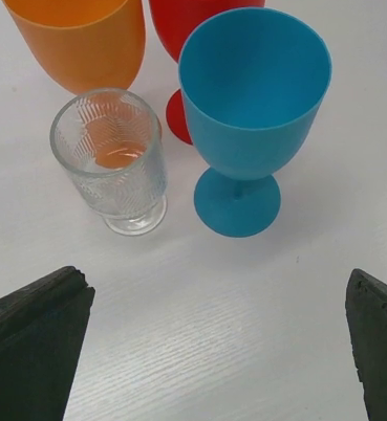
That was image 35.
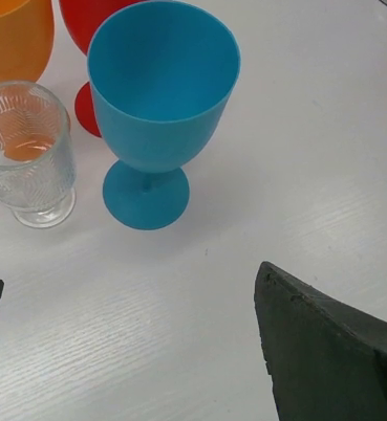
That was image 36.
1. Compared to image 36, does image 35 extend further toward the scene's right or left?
left
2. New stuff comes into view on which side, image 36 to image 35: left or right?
left
